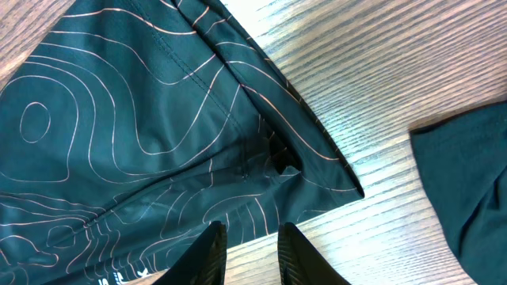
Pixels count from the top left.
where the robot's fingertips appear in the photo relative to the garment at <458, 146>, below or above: Below.
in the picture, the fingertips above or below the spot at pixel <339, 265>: Above.
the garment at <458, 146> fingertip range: 15 cm.
